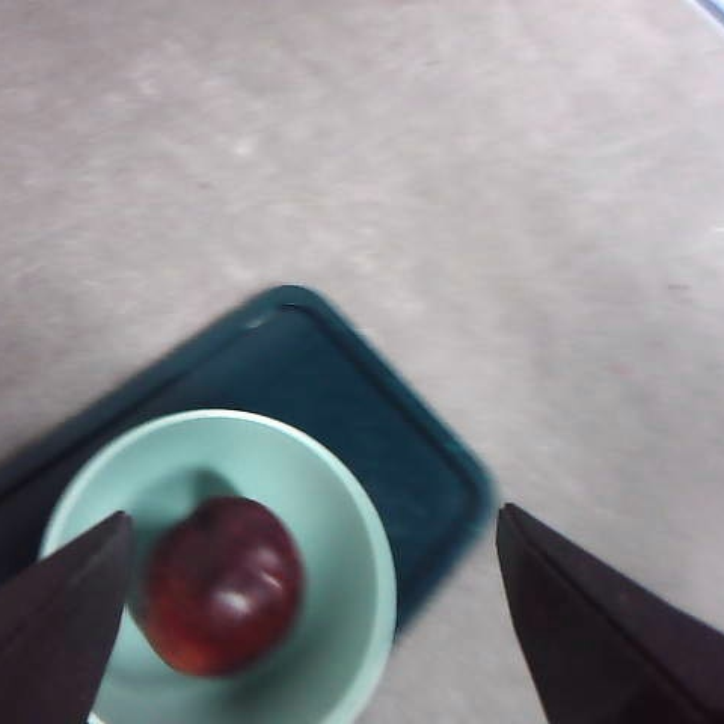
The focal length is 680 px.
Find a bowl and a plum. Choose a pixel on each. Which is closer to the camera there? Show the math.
Bowl: pixel (343, 512), depth ≈ 27.6 cm
Plum: pixel (225, 585), depth ≈ 25.1 cm
Depths: 25.1 < 27.6
Closer: plum
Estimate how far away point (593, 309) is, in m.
0.439
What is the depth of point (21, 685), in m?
0.086
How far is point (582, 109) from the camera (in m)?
0.539
